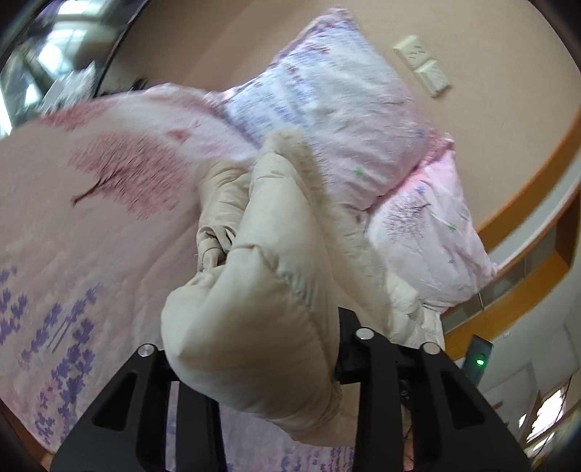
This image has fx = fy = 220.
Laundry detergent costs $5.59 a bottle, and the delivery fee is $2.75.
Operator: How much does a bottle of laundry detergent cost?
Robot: $5.59 a bottle
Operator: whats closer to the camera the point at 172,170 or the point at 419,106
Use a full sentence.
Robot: Depth-wise, of the point at 172,170 and the point at 419,106, the nearer is the point at 172,170.
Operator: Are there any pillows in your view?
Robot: Yes, there are pillows on the bed.
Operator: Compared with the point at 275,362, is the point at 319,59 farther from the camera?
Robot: yes
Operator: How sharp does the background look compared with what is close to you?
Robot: The background is blurrier.
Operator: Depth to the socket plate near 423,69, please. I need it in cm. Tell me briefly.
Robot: The depth of the socket plate near 423,69 is 39.3 centimeters.
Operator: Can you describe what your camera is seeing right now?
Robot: A black gripper is at a bunched-up cream cloth on a bed with floral bedding and pillows, with a wall behind it.
